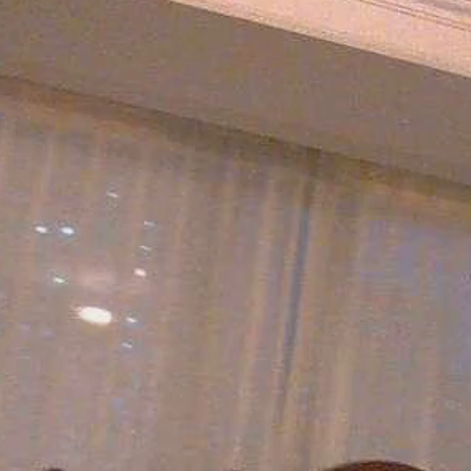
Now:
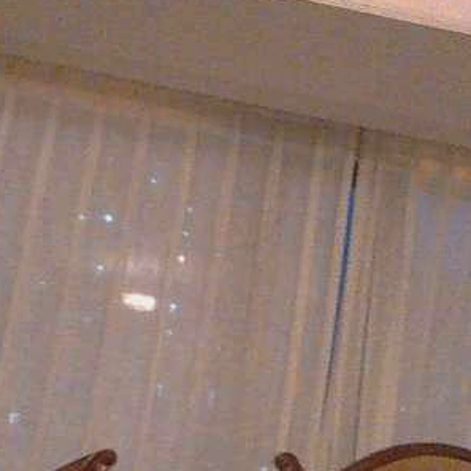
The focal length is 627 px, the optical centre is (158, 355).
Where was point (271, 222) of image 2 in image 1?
[227, 240]
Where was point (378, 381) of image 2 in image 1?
[330, 399]
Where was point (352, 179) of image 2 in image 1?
[306, 200]
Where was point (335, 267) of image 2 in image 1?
[289, 285]
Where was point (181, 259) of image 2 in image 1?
[137, 273]
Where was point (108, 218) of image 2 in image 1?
[63, 231]
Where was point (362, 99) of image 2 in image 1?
[315, 120]
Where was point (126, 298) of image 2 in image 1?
[80, 312]
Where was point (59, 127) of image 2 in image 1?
[14, 139]
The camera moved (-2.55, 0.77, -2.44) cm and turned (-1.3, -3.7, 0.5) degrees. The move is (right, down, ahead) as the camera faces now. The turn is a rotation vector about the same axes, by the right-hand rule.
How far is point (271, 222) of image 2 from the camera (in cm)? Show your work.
Same point in image 1: (227, 240)
Lens distortion: small
With the camera's turn undone = (227, 240) rotated by (1.3, 3.7, -0.5) degrees = (268, 223)
Shift in x = 268 - 271 = -3 px, too small to triangulate
Estimated depth ≈ 266.7 cm
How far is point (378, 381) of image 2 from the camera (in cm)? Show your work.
Same point in image 1: (330, 399)
Lens distortion: small
With the camera's turn undone = (330, 399) rotated by (1.3, 3.7, -0.5) degrees = (374, 384)
Shift in x = 374 - 378 = -4 px, too small to triangulate
Estimated depth ≈ 267.7 cm
